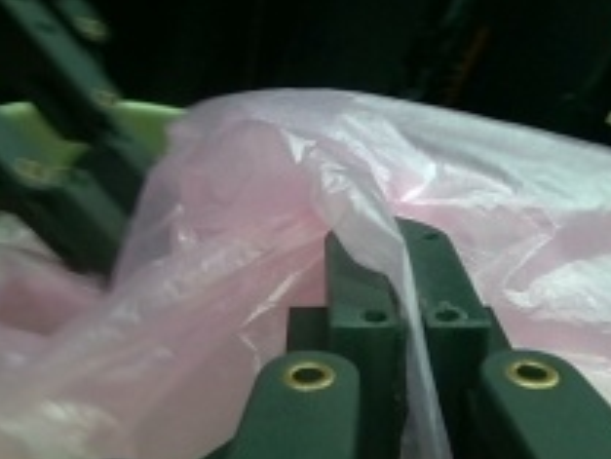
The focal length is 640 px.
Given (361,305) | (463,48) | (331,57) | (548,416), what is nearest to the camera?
(548,416)

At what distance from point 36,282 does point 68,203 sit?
0.020m

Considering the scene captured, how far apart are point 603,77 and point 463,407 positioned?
161.7 cm

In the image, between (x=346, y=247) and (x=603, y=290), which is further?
(x=603, y=290)

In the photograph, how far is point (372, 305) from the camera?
0.273 ft

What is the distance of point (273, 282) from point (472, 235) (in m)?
0.057

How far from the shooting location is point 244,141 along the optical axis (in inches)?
6.19

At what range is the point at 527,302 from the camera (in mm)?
152

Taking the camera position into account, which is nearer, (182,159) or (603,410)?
(603,410)

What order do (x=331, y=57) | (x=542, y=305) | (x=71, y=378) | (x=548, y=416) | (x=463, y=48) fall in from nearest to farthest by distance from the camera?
(x=548, y=416) → (x=71, y=378) → (x=542, y=305) → (x=331, y=57) → (x=463, y=48)

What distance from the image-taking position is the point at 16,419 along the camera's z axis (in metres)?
0.123

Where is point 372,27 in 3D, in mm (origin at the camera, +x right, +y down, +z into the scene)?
(163, -485, 1517)

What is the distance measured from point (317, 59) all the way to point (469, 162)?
4.887ft

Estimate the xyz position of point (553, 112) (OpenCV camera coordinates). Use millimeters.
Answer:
(625, -294, 1565)

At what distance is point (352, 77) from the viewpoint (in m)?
1.586

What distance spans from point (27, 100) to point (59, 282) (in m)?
0.057

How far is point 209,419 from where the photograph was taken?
121mm

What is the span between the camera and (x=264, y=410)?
0.065 meters

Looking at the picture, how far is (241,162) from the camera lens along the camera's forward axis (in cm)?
15.3

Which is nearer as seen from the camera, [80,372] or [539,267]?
[80,372]

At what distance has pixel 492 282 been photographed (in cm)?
15.4

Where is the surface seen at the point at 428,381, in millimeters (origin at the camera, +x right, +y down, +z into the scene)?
(15, 19, 79)

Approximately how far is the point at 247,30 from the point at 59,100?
4.896 ft
